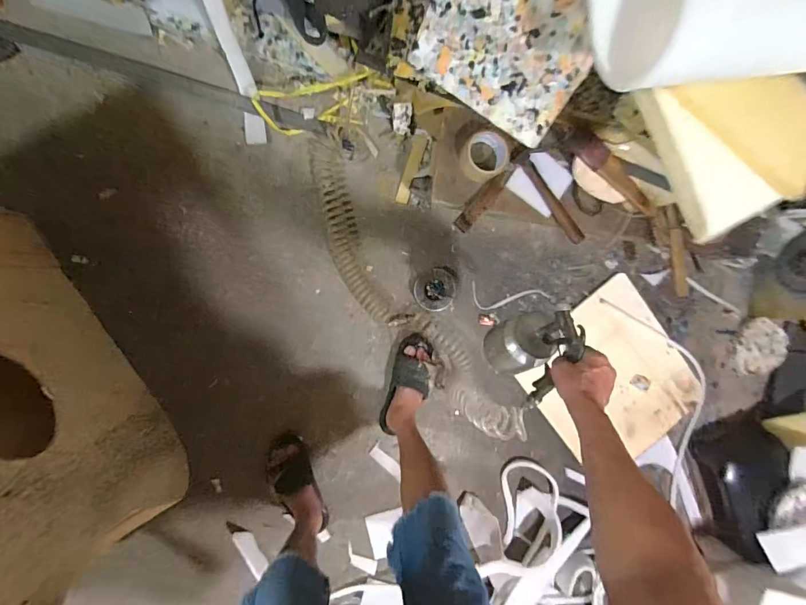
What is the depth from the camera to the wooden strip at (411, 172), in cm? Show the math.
Edges: (422, 134), (398, 204)
Physical size across the line of sight ≈ 19.0 cm
Size in the image = √((422 − 398)² + (204 − 134)²) = 74 px
Focal length ≈ 420 px
Depth = focal length × physical size / size in the image = 420 × 19.0 / 74 = 107.8 cm
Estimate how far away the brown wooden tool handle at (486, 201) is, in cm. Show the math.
Edges: (513, 166), (455, 229)
Physical size across the line of sight ≈ 18.7 cm
Size in the image = √((513 − 455)² + (229 − 166)²) = 86 px
Depth = focal length × physical size / size in the image = 420 × 18.7 / 86 = 91.3 cm
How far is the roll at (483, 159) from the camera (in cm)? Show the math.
Edges: (483, 129), (483, 182)
Physical size across the line of sight ≈ 11.2 cm
Size in the image = 182 − 129 = 53 px
Depth = focal length × physical size / size in the image = 420 × 11.2 / 53 = 88.8 cm
